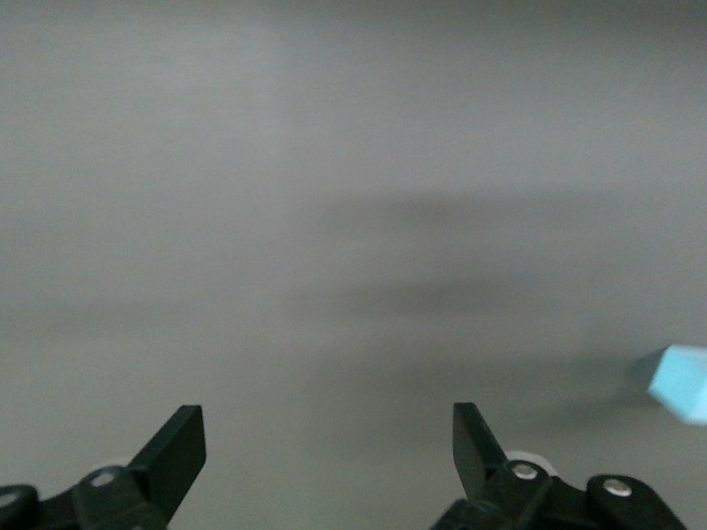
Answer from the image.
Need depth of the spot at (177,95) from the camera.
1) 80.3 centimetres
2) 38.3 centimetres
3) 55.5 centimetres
2
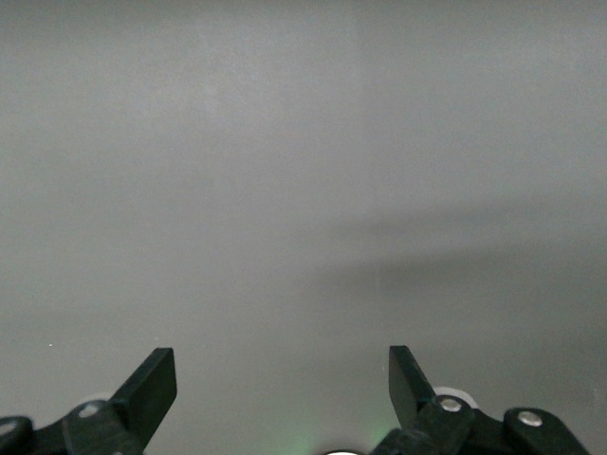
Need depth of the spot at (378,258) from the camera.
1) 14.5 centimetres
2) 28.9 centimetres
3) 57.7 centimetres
3
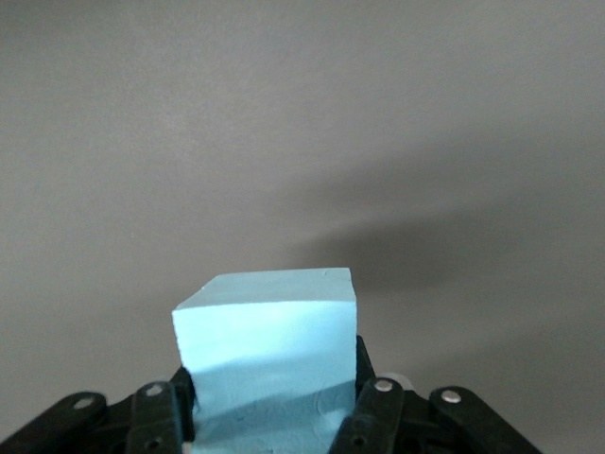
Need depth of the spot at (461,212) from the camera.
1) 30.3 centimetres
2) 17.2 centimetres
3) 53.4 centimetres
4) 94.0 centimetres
1
